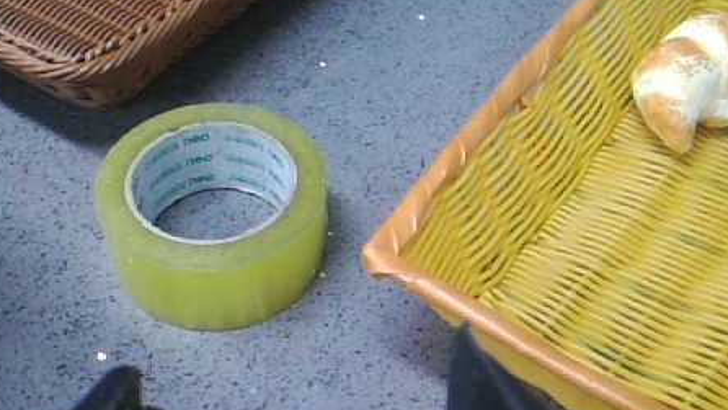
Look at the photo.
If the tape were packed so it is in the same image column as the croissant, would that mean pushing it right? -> yes
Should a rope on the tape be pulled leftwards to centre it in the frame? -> no
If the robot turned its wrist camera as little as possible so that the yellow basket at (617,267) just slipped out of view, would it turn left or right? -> left
